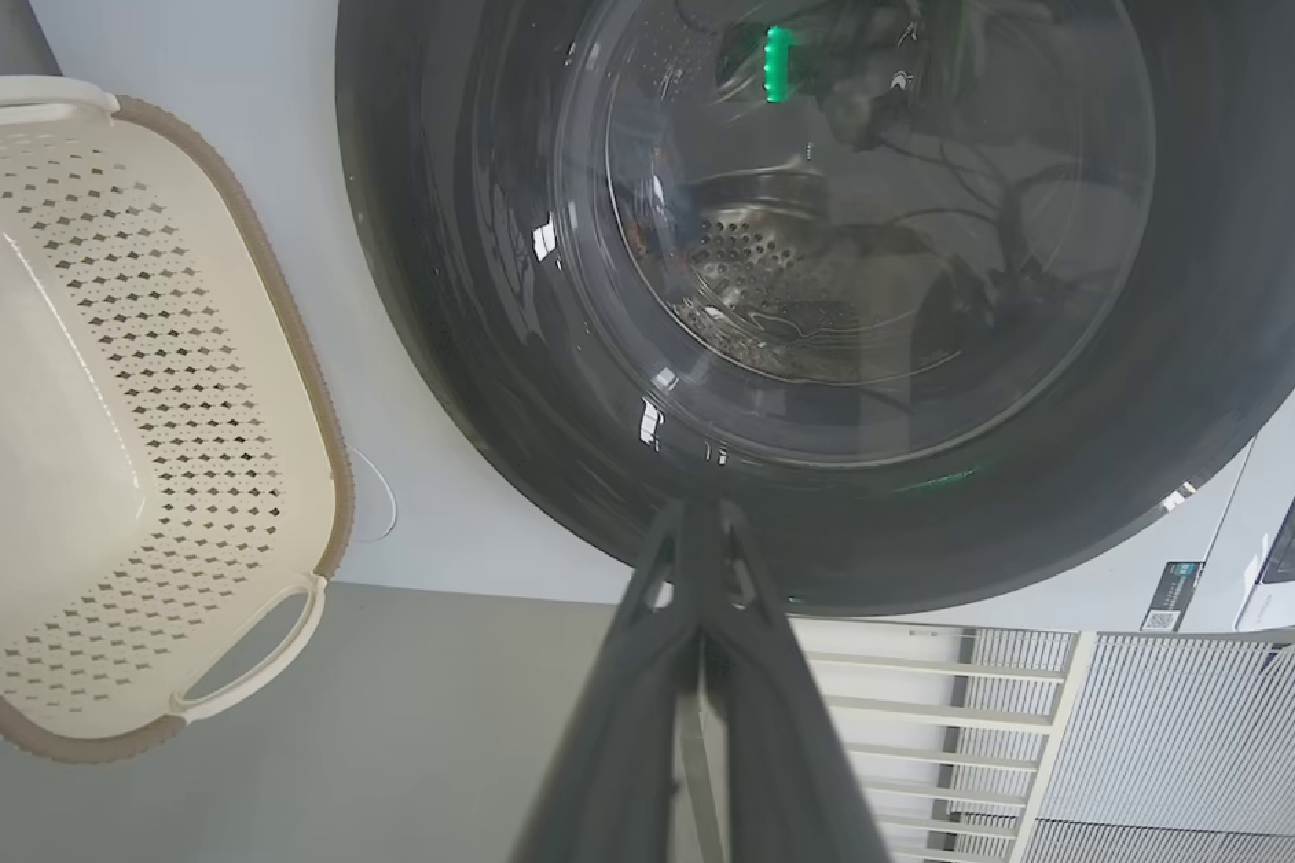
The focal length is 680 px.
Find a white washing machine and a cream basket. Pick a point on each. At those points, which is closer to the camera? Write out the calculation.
White washing machine: pixel (917, 231), depth: about 35.5 cm
Cream basket: pixel (98, 481), depth: about 41.9 cm
Comparison: 35.5 < 41.9
Answer: white washing machine
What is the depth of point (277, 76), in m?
0.35
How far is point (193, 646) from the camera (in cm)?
37.0
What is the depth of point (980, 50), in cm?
30.8
